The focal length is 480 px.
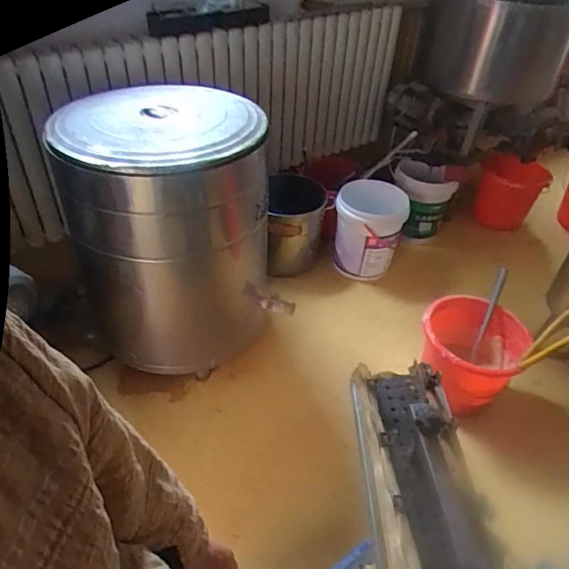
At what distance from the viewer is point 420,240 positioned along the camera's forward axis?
2.15 m

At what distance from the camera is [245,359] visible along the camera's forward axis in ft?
5.42

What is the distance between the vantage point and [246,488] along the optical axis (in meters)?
1.39

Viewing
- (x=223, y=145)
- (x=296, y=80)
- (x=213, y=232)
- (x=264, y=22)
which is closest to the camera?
(x=223, y=145)

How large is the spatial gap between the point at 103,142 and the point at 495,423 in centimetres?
165.6

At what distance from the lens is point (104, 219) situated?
1.26 metres

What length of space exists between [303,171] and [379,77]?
1.427 ft

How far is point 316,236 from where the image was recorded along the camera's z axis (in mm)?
1856

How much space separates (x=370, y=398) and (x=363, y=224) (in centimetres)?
115.2

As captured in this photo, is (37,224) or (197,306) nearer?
(197,306)

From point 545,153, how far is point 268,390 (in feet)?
5.40

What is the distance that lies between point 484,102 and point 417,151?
350 millimetres

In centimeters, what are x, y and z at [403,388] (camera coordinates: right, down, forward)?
(18.4, 16.1, 73.9)

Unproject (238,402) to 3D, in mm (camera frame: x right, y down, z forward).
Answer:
(-148, 382, 1550)

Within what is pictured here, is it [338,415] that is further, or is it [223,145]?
[338,415]

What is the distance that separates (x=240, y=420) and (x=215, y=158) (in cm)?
81.8

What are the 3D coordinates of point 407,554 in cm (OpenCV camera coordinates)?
(14.0, 30.8, 54.6)

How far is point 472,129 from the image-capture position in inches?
77.84

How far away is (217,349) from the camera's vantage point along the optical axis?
1.59 metres

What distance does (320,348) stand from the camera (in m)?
1.70

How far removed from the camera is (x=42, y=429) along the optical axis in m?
0.23

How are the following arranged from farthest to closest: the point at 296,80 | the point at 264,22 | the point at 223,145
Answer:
the point at 296,80, the point at 264,22, the point at 223,145
